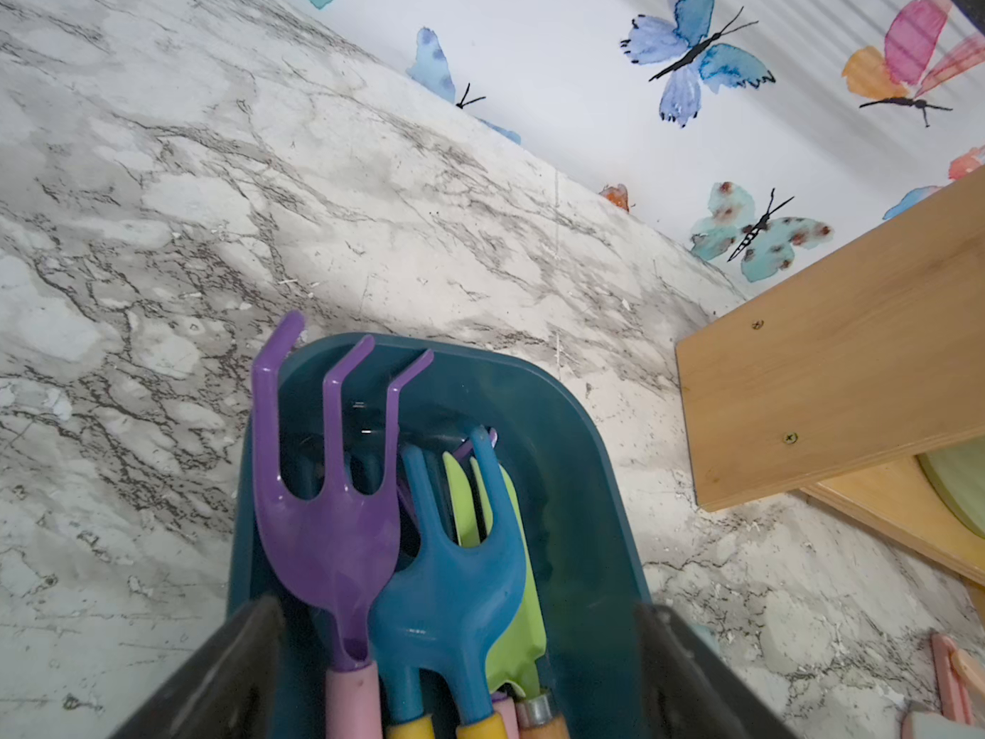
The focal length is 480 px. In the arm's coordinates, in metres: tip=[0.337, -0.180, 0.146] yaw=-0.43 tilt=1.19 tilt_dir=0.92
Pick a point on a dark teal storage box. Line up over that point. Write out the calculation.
Dark teal storage box: pixel (477, 387)
Going straight down, the gripper lands at: (324, 678)
Gap right in the picture ~ 0.053 m
Gap up in the picture ~ 0.115 m
Picture right, in the arm's axes = (cos(yaw), sin(yaw)) = (cos(-0.43), sin(-0.43)) = (0.909, -0.417)
Picture up, in the arm's axes = (-sin(yaw), cos(yaw)) = (0.417, 0.909)
Move = gap right * picture right + gap up * picture up = 0.053 * (0.909, -0.417) + 0.115 * (0.417, 0.909) = (0.096, 0.082) m
New position = tip + move = (0.337, -0.180) + (0.096, 0.082) = (0.433, -0.098) m
Distance to move = sqrt(0.096**2 + 0.082**2) = 0.126 m
Lined up already (within 0.02 m)? 0.126 >= 0.02, so no
